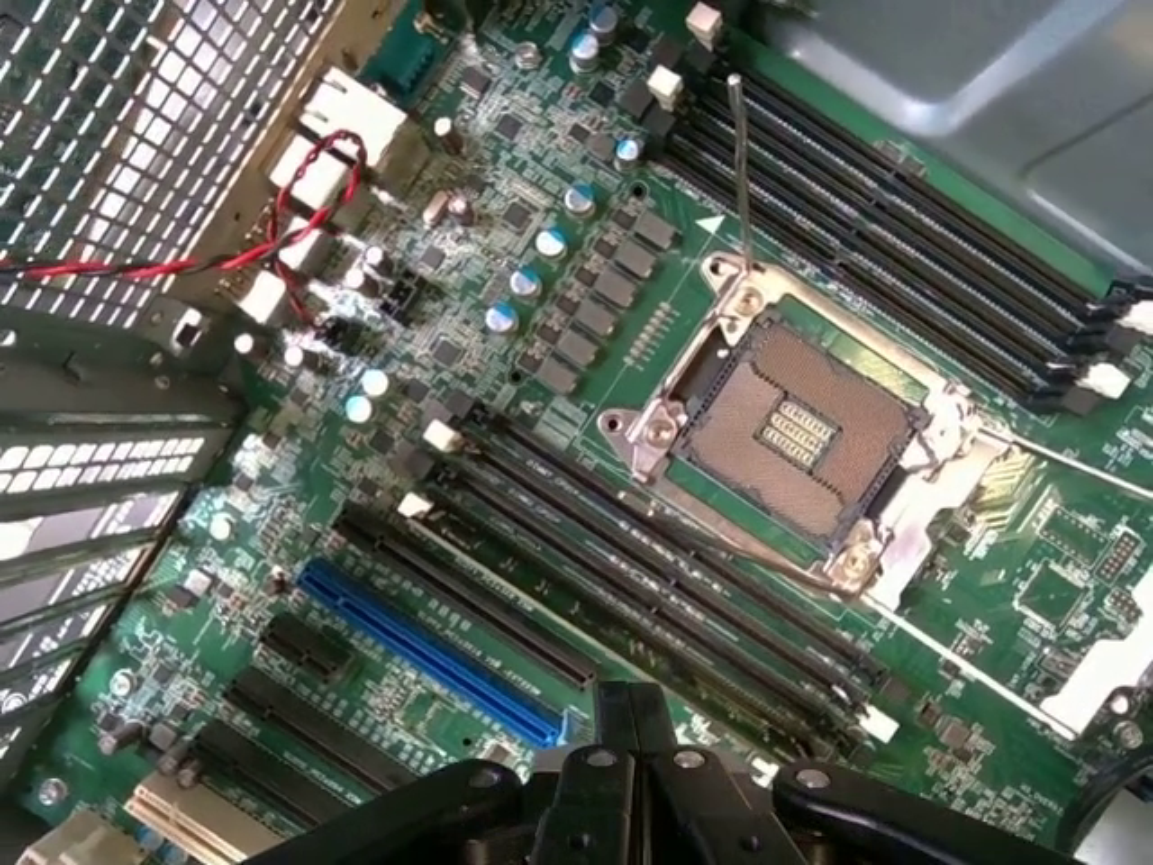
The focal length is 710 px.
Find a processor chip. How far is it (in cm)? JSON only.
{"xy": [795, 431], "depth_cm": 21.3}
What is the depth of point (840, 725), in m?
0.21
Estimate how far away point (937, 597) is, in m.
0.21
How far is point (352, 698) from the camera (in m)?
0.22
